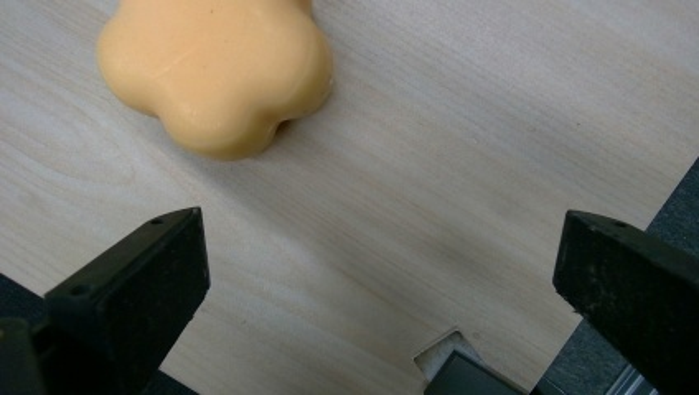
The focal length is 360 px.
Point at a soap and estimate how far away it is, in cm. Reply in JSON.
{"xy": [215, 69], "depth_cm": 9.1}
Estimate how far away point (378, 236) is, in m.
0.128
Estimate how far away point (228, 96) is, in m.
0.092
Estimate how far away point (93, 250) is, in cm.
13.5
